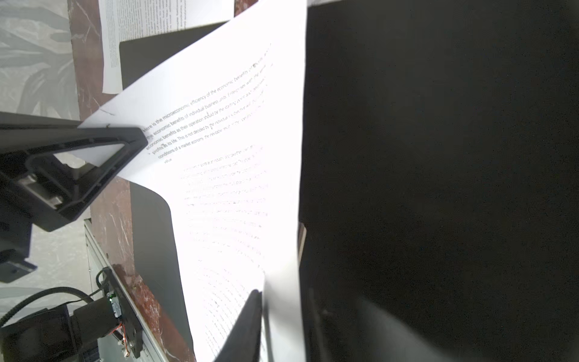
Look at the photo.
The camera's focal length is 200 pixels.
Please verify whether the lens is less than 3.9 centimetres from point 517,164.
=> no
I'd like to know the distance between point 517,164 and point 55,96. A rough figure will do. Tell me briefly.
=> Roughly 76 centimetres.
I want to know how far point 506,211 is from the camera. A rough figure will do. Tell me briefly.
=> Roughly 7 centimetres.
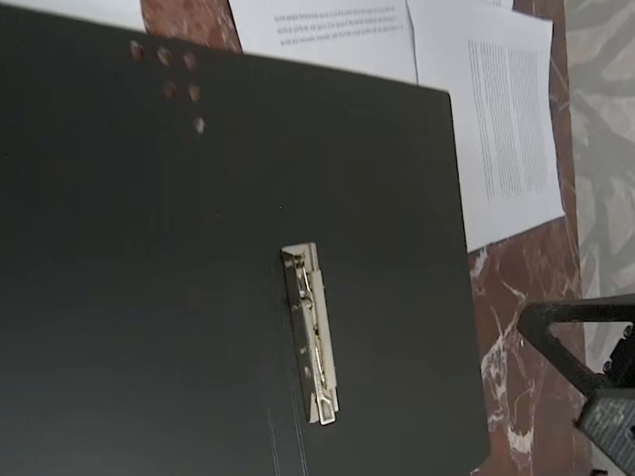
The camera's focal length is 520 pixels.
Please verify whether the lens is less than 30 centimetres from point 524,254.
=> no
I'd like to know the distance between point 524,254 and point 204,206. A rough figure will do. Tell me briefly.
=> Roughly 41 centimetres.
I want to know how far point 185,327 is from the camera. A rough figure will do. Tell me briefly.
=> Roughly 25 centimetres.
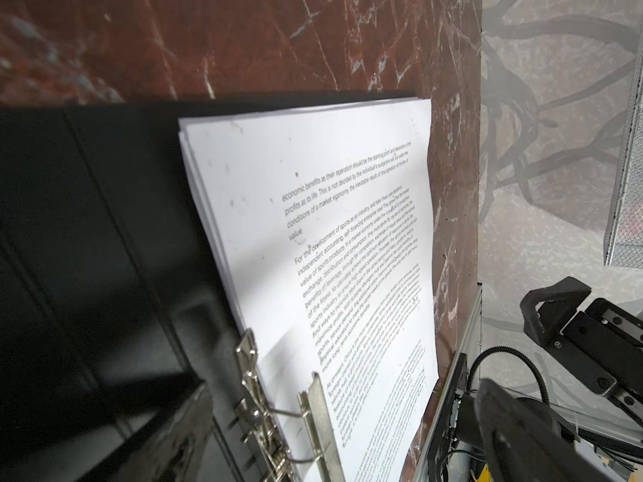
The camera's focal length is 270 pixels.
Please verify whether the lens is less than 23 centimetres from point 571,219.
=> no
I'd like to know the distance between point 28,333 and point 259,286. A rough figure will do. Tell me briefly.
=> Roughly 6 centimetres.
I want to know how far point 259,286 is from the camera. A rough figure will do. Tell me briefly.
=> Roughly 11 centimetres.
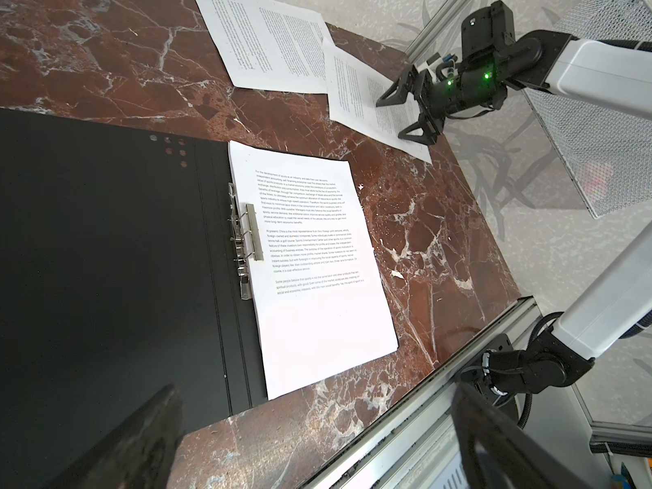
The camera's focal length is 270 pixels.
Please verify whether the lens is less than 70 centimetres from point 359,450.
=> yes
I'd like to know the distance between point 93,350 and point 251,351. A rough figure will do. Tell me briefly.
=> Roughly 14 centimetres.
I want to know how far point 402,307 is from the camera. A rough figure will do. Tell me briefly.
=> Roughly 45 centimetres.
